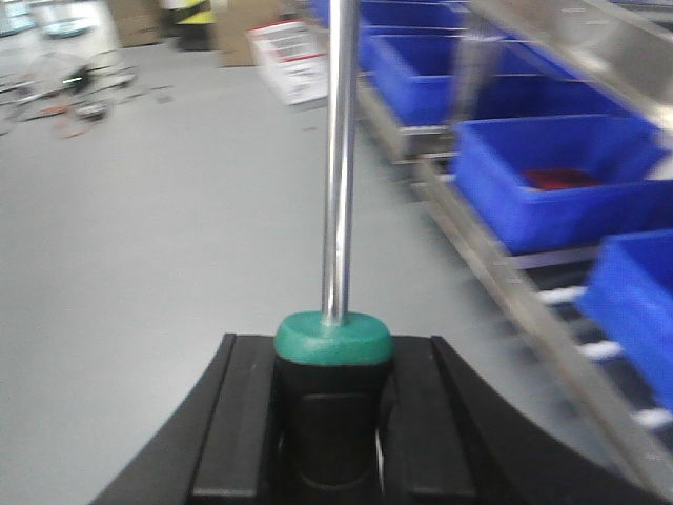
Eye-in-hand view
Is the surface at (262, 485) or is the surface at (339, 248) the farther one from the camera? The surface at (339, 248)
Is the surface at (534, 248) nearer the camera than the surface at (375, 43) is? Yes
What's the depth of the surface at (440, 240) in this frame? About 1.73 m
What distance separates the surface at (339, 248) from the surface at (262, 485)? About 0.05 m
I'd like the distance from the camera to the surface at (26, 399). About 1.27 m
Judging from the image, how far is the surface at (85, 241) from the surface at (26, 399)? About 0.59 m
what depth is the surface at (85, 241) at About 1.71 m
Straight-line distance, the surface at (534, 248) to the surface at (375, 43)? About 0.92 m
